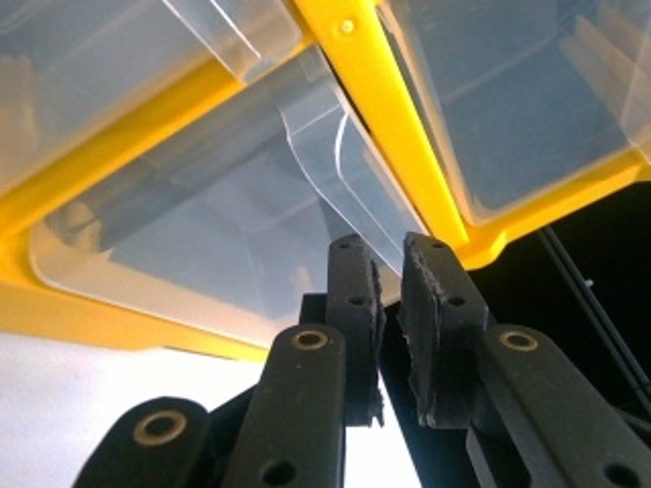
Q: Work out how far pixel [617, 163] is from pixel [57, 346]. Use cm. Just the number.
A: 20
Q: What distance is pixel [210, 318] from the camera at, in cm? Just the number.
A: 16
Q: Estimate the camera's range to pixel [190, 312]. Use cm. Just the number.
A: 15
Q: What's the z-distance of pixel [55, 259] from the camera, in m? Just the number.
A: 0.11
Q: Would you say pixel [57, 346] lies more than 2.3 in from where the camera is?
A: Yes
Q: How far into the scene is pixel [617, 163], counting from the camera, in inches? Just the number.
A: 6
